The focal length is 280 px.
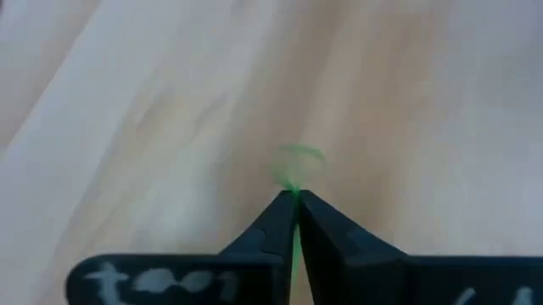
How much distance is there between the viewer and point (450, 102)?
13.6cm

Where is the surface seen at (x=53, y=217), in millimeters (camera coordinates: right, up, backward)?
(-94, -27, -116)

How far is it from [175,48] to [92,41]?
0.04 m

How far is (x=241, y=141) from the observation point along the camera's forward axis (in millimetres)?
127

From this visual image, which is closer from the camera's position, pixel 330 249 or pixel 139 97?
pixel 330 249

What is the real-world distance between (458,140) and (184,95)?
0.13 metres

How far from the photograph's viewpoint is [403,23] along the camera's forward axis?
0.15 meters

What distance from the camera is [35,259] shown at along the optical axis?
0.11m

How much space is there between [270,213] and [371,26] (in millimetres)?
119

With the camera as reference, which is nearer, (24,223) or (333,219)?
(333,219)

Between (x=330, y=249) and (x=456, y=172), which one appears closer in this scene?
(x=330, y=249)

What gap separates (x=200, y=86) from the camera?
134mm

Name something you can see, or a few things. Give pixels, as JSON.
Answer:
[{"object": "green rubber band", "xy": [296, 165]}]

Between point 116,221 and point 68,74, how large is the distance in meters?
0.08

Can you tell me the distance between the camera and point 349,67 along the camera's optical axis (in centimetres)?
13.9

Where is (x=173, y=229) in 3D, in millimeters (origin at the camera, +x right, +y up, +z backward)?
(-42, -31, -116)

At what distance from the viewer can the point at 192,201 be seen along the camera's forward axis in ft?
0.39

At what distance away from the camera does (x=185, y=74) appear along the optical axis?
0.14 m
